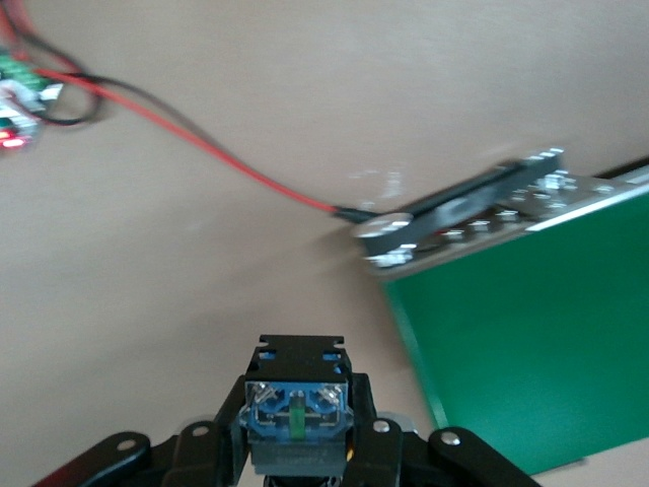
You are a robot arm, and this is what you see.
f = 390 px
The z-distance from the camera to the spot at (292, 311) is 0.278 metres.
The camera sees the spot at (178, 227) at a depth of 0.259 metres.
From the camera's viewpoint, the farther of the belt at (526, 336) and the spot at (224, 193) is the spot at (224, 193).
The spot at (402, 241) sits 0.196 metres from the camera.
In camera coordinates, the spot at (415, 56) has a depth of 0.234 metres.
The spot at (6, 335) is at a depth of 0.277 metres.
